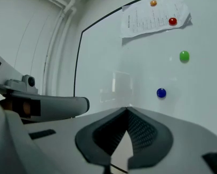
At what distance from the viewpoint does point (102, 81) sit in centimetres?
40.5

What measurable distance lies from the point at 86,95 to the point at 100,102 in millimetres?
134

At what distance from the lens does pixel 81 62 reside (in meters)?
0.557

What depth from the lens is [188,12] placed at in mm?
110

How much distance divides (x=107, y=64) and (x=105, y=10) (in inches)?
47.31

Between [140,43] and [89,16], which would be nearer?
[140,43]

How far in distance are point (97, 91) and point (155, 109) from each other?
11.16 inches

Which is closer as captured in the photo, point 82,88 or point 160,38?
point 160,38

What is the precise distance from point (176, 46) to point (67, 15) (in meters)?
2.283

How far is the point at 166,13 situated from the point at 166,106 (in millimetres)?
346

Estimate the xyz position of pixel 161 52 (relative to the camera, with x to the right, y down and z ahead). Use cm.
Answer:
(17.3, -10.9, 21.3)

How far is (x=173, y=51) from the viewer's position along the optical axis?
0.186m

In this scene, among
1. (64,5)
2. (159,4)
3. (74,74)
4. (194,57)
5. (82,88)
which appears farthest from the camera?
(64,5)

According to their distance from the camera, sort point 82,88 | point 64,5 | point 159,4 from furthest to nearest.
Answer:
1. point 64,5
2. point 82,88
3. point 159,4

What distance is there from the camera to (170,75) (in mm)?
200

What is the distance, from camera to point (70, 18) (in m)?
1.407

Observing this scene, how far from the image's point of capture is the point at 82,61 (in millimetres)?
554

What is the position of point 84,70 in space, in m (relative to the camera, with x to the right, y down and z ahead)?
(-0.159, -0.101, 0.526)

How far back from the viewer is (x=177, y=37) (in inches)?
6.62

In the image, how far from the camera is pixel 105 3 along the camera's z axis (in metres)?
0.958

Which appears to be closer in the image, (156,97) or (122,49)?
(156,97)

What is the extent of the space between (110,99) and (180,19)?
0.429 meters

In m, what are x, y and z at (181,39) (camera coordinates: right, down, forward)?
(0.231, -0.142, 0.159)
